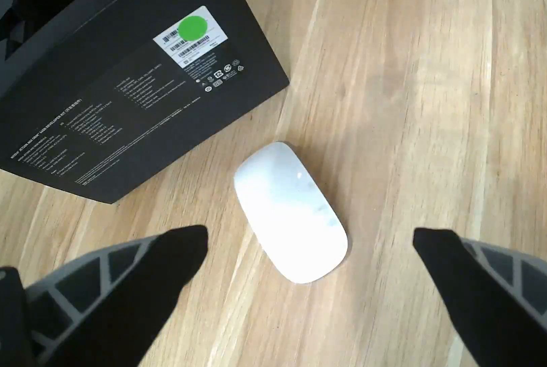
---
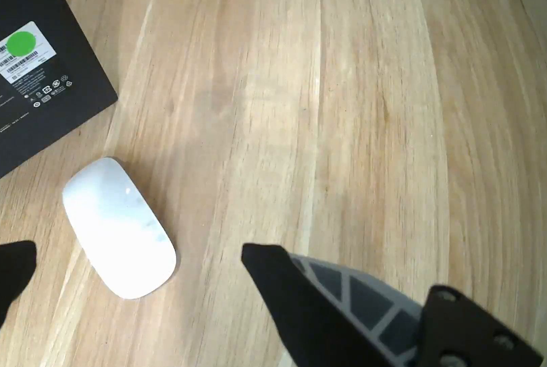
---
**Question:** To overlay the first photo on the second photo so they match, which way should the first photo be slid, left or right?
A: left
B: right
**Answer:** A

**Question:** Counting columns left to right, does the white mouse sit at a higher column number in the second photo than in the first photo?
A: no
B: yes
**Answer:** A

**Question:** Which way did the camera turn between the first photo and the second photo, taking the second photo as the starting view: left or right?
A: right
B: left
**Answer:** B

